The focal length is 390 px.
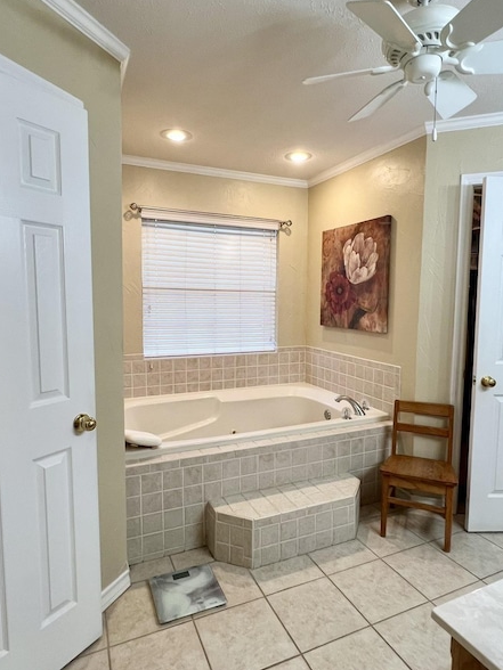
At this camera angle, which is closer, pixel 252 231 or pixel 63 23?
pixel 63 23

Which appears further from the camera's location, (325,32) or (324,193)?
(324,193)

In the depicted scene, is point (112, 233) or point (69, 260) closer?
point (69, 260)

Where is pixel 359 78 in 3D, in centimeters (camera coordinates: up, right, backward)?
(126, 54, -189)

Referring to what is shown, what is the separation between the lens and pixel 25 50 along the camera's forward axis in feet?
4.49

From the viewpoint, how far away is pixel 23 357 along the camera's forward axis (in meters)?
1.29

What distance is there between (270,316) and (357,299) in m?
0.92

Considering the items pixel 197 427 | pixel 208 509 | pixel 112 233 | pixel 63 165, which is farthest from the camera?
pixel 197 427

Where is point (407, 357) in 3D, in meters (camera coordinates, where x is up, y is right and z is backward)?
(-0.15, 1.08, -2.64)

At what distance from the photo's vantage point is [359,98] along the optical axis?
2.10 metres

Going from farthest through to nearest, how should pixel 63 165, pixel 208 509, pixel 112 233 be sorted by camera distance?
1. pixel 208 509
2. pixel 112 233
3. pixel 63 165

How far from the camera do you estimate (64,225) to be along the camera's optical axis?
4.56 ft

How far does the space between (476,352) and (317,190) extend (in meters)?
2.05

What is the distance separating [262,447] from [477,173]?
6.96ft

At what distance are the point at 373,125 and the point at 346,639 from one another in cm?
275

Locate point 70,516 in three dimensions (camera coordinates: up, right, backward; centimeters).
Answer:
(-68, -67, -148)

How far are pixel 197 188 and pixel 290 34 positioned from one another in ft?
5.91

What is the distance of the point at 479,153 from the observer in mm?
2337

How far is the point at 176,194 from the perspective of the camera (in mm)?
3245

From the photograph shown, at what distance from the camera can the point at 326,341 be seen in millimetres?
3522

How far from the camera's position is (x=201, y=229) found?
11.1 feet

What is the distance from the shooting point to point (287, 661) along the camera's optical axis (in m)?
1.50

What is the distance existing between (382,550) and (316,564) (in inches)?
16.0
